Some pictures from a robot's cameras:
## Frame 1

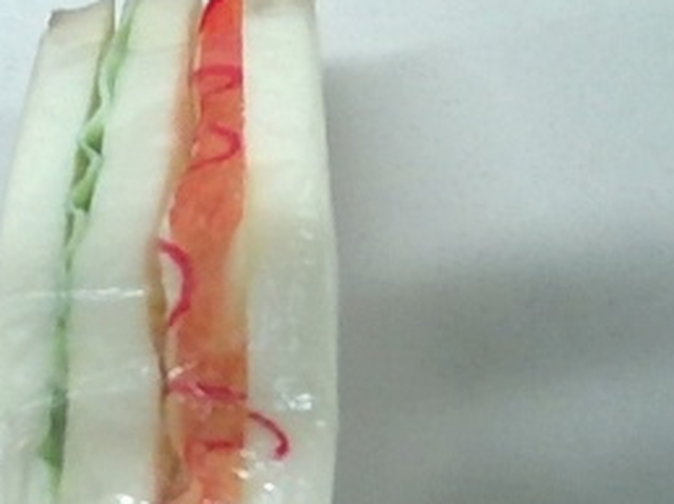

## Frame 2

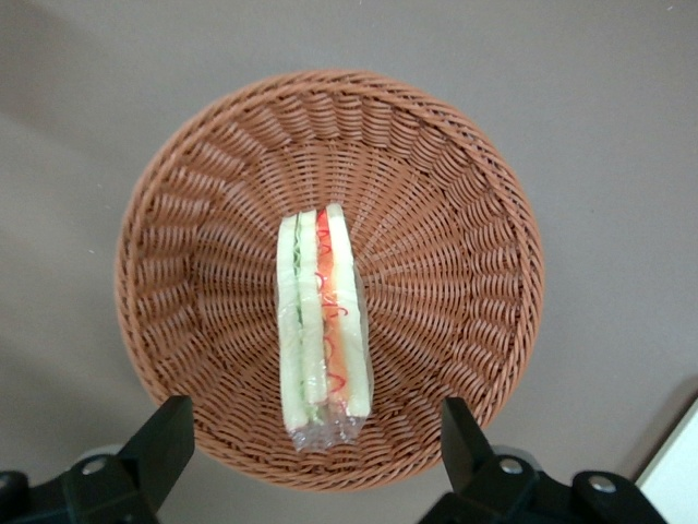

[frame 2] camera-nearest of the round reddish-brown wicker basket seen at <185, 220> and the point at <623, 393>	The round reddish-brown wicker basket seen at <185, 220>
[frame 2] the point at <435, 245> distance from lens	13 in
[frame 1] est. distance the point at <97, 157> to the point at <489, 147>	5 in
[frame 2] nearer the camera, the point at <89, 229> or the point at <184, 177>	The point at <184, 177>
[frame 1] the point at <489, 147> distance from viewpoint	10 in
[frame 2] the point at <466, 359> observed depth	13 in
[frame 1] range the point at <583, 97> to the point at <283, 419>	6 in
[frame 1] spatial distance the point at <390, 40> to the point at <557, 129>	2 in
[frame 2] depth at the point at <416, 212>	13 in
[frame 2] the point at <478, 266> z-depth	13 in
